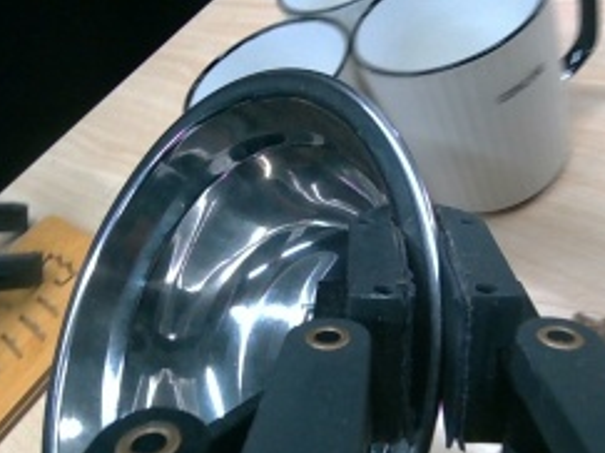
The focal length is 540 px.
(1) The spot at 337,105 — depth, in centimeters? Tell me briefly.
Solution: The range from the camera to the spot at 337,105 is 13.2 centimeters.
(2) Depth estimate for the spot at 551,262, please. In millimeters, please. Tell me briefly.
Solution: The range from the camera to the spot at 551,262 is 232 millimeters.
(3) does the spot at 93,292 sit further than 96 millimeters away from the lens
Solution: Yes.
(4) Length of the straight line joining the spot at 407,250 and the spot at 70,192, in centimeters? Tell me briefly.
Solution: distance from the spot at 407,250 to the spot at 70,192 is roughly 43.4 centimeters
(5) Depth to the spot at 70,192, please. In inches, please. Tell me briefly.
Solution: Along the camera's viewing axis, the spot at 70,192 is 18.6 inches out.
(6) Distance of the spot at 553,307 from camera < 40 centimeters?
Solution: Yes.
